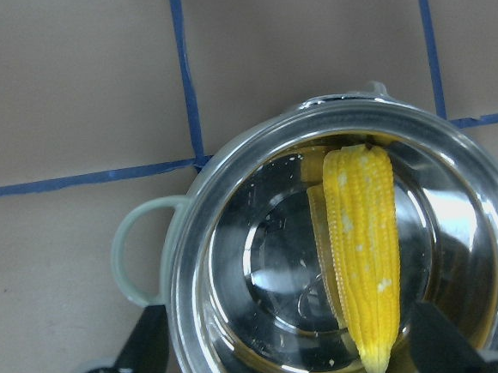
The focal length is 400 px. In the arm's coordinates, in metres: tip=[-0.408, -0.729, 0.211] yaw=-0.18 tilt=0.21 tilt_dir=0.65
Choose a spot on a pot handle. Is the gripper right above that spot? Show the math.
Pot handle: pixel (160, 203)
Spot straight below the gripper: (244, 249)
Offset right in the picture ≈ -0.058 m
Offset up in the picture ≈ 0.042 m
Picture right, in the arm's axes = (cos(yaw), sin(yaw)) = (cos(-0.18), sin(-0.18)) = (0.984, -0.179)
Picture up, in the arm's axes = (-sin(yaw), cos(yaw)) = (0.179, 0.984)
Move = offset right × picture right + offset up × picture up = -0.058 × (0.984, -0.179) + 0.042 × (0.179, 0.984) = (-0.050, 0.052) m
New position = tip + move = (-0.408, -0.729) + (-0.050, 0.052) = (-0.458, -0.677) m
Length of the move = √((-0.050)² + 0.052²) = 0.072 m
Lined up (within 0.02 m)? 0.072 ≥ 0.02, so no
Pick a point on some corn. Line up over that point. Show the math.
Corn: pixel (358, 175)
Spot straight below the gripper: (244, 249)
Offset right in the picture ≈ 0.075 m
Offset up in the picture ≈ 0.057 m
Picture right, in the arm's axes = (cos(yaw), sin(yaw)) = (cos(-0.18), sin(-0.18)) = (0.984, -0.179)
Picture up, in the arm's axes = (-sin(yaw), cos(yaw)) = (0.179, 0.984)
Move = offset right × picture right + offset up × picture up = 0.075 × (0.984, -0.179) + 0.057 × (0.179, 0.984) = (0.084, 0.043) m
New position = tip + move = (-0.408, -0.729) + (0.084, 0.043) = (-0.324, -0.686) m
Length of the move = √(0.084² + 0.043²) = 0.094 m
Lined up to begin with (within 0.02 m)? 0.094 ≥ 0.02, so no
